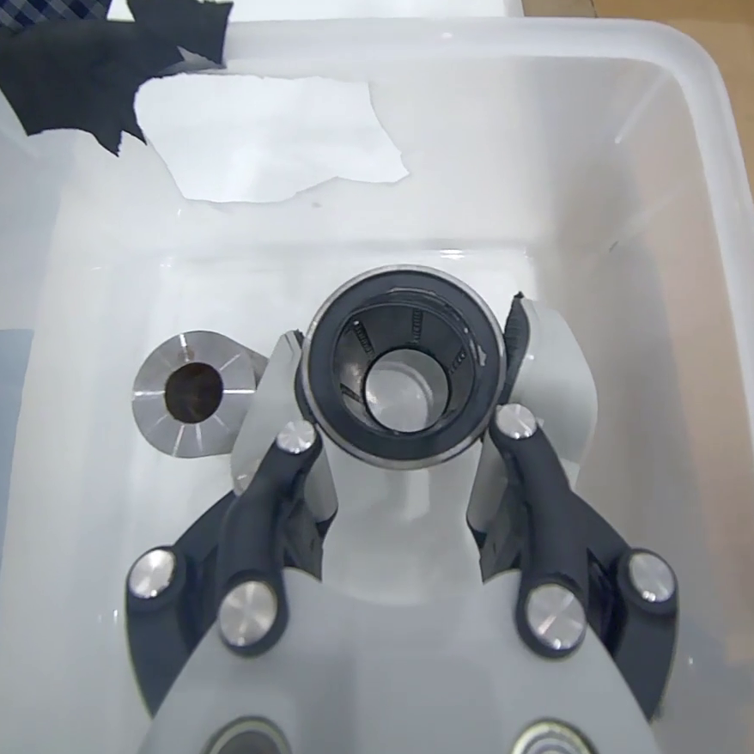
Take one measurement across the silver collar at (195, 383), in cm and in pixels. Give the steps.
Physical size ≈ 3.8 cm
Endpoints: (167, 454), (216, 333)
Apparent size = √((216 - 167)² + (454 - 333)²) = 131 px
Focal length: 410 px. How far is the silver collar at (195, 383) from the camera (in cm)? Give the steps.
Depth = focal length · physical size / apparent size = 410 · 3.8 / 131 = 11.9 cm
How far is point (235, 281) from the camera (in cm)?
18.3
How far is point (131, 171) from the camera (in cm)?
13.2
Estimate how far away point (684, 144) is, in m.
0.094
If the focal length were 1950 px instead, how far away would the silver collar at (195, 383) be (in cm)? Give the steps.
Depth = focal length · physical size / apparent size = 1950 · 3.8 / 131 = 56.6 cm
